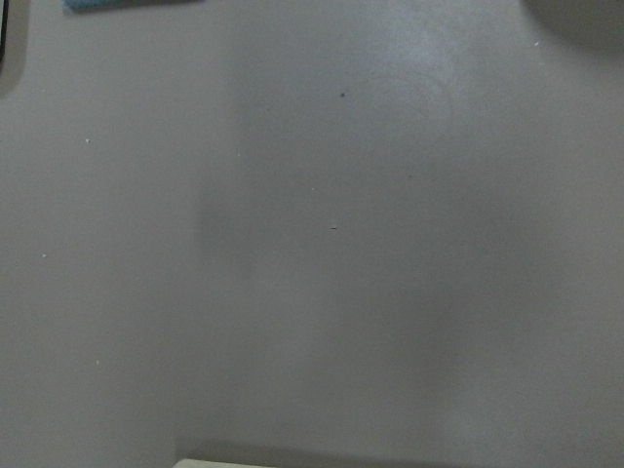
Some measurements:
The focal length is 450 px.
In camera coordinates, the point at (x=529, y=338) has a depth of 286 mm.
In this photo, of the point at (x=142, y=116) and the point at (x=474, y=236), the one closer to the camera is the point at (x=474, y=236).
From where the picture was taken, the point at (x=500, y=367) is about 287 mm away.
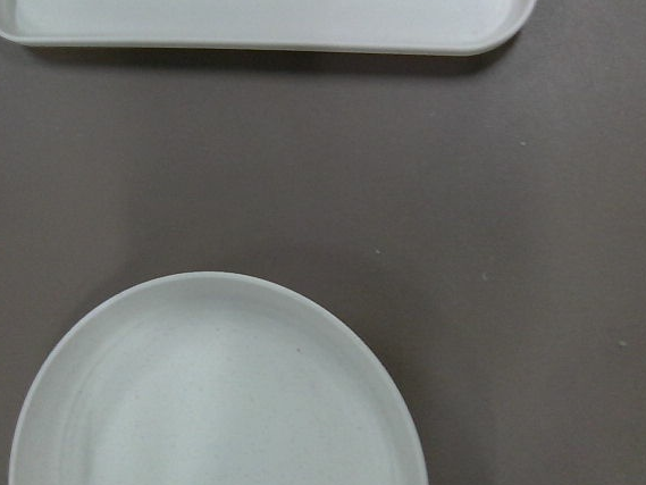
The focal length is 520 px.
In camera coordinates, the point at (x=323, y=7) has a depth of 280 mm.
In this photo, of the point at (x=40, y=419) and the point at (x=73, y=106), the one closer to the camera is the point at (x=40, y=419).
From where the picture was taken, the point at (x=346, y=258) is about 265 mm away.
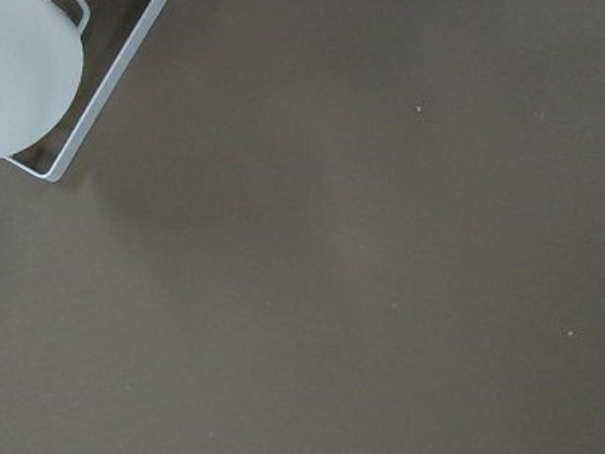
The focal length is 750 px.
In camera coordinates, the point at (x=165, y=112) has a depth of 374 mm.
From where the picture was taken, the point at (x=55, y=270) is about 369 mm away.
